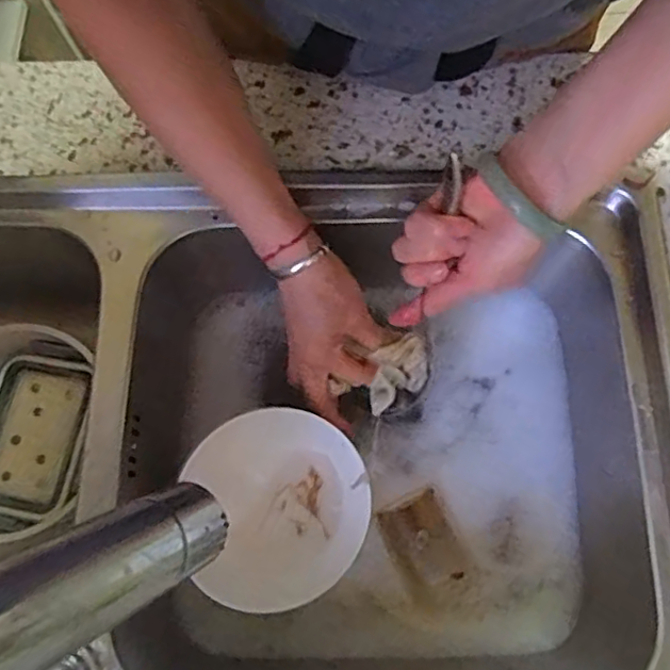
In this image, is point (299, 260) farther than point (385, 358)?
No

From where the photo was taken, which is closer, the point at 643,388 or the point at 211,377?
the point at 643,388

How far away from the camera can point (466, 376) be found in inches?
22.33

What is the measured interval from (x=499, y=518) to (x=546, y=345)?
159mm

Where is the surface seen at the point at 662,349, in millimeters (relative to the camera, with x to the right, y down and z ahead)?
(230, 10, 433)

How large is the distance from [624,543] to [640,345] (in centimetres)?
14.2

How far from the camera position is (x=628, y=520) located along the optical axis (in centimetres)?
44.1

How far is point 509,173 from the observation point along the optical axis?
13.67 inches

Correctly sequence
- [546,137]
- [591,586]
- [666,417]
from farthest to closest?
[591,586], [666,417], [546,137]

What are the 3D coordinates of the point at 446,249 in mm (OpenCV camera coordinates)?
(69, -53, 383)

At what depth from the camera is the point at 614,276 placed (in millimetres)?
458

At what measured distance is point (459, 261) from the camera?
1.264 feet

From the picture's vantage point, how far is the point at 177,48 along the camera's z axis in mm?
358

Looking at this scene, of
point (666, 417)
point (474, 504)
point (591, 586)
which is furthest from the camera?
point (474, 504)

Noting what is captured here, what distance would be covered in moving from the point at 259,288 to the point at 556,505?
33.3cm

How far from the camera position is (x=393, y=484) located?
54.2 cm

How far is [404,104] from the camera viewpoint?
19.25 inches

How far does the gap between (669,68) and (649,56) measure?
0.01m

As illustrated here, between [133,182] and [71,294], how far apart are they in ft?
0.97

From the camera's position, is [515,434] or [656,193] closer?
[656,193]

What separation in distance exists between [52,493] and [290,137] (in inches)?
15.97

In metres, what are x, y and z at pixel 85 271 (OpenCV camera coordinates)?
(-0.292, -0.075, 0.737)

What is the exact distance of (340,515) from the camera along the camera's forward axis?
528 mm
